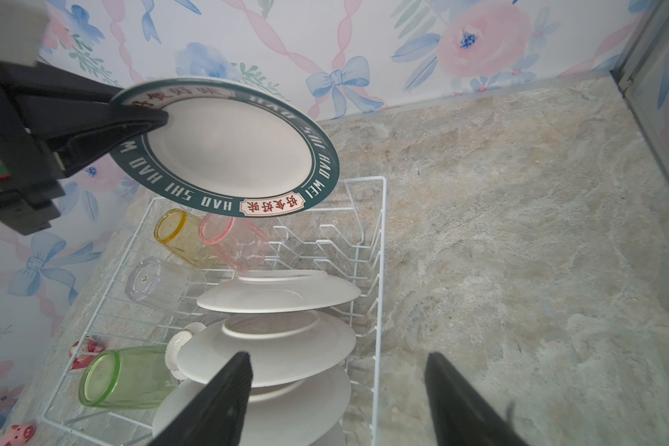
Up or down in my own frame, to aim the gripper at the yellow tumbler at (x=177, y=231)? Down
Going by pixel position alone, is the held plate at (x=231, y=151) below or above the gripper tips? Above
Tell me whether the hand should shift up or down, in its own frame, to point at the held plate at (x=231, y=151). Up
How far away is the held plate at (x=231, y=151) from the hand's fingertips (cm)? Around 21.1 centimetres
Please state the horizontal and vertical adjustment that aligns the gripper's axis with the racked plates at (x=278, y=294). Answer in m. Left: 0.057 metres, down: 0.085 metres
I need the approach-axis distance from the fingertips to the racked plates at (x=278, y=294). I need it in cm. Around 13.2 centimetres
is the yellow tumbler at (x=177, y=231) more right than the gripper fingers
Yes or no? No
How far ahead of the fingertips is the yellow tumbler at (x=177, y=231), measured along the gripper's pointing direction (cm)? Around 30.7 centimetres
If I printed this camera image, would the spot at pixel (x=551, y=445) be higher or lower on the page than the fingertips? Lower
